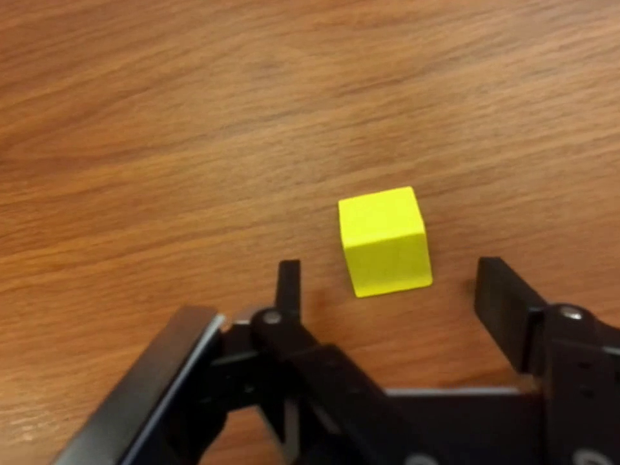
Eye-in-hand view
camera-to-point (165, 62) distance (inches):
8.5
toy (x, y):
(385, 242)
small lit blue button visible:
nope
point (236, 31) depth from viewpoint (inches):
8.3
